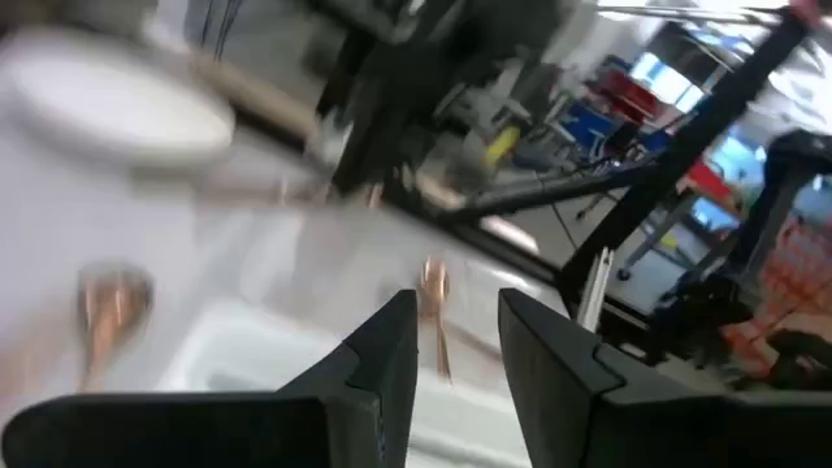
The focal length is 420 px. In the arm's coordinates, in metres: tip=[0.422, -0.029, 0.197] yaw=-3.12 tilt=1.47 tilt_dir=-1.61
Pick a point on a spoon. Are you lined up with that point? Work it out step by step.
Spoon: pixel (113, 284)
Where the gripper would land if lowered vertically: below the image
Gap right in the image ≈ -0.152 m
Gap up in the image ≈ 0.155 m
Image right, in the arm's axes = (cos(yaw), sin(yaw)) = (cos(-3.12), sin(-3.12)) = (-1.000, -0.022)
Image up, in the arm's axes = (-sin(yaw), cos(yaw)) = (0.022, -1.000)
Move = gap right × image right + gap up × image up = -0.152 × (-1.000, -0.022) + 0.155 × (0.022, -1.000) = (0.155, -0.152) m
New position = tip + move = (0.422, -0.029) + (0.155, -0.152) = (0.577, -0.181) m
Length of the move = √(0.155² + (-0.152)²) = 0.217 m
Lined up (within 0.02 m)? 0.217 ≥ 0.02, so no
